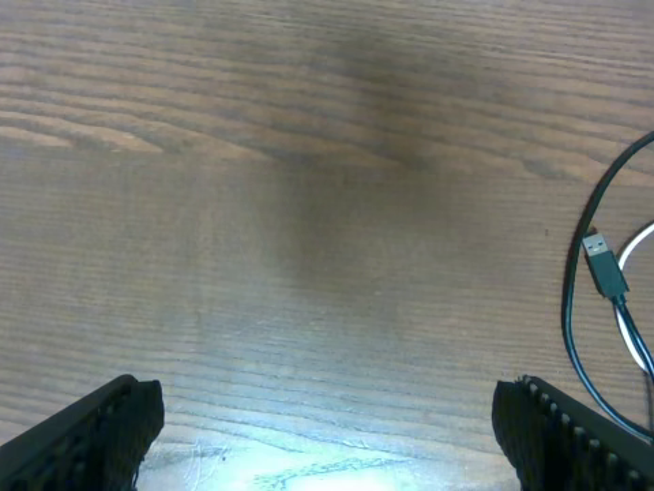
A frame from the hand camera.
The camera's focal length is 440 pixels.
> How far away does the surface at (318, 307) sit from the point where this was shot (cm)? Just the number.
28
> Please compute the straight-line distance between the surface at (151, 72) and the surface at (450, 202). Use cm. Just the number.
22
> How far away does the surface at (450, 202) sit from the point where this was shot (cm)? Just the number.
29
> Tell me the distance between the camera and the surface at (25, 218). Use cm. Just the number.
29
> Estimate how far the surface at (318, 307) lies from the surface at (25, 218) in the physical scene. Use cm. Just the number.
20
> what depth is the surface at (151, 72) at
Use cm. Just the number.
31
